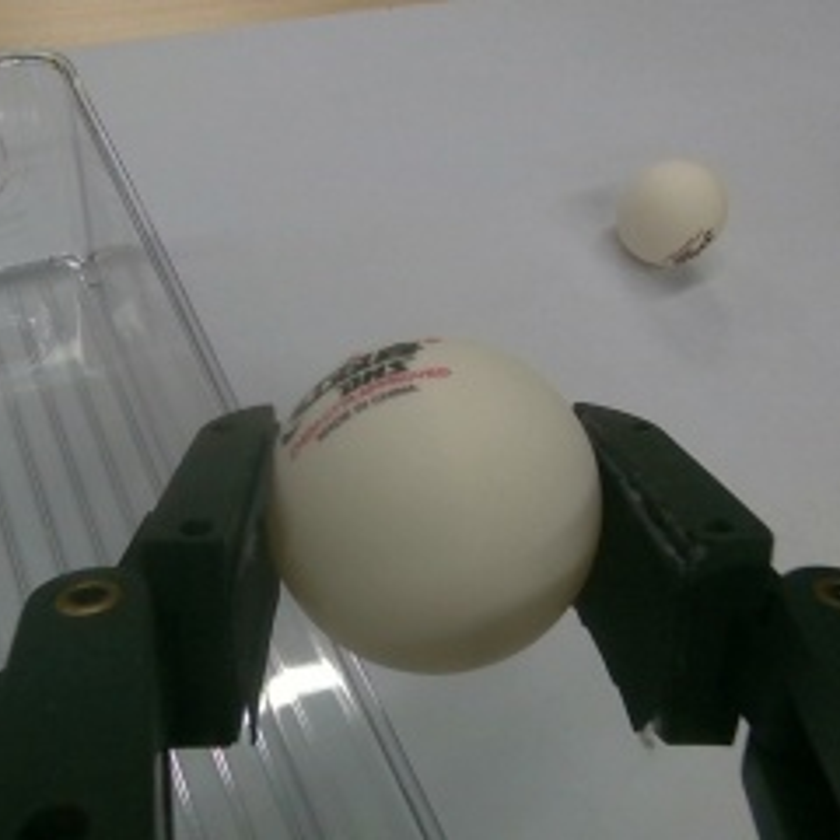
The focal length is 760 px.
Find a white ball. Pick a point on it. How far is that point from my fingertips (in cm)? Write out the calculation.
Where the fingertips would meet: at (415, 470), depth ≈ 11.4 cm
White ball: at (435, 516), depth ≈ 6.8 cm
Forward = object depth - fingertip depth = 6.8 - 11.4 = -4.6 cm
Right of the fingertips ≈ -0.2 cm
Down from the fingertips ≈ 0.1 cm
Distance = √(forward² + right² + down²) = √((-4.6)² + (-0.2)² + 0.1²) = 4.6 cm
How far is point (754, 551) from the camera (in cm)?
6.3
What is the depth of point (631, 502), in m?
0.071
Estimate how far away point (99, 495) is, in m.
0.212
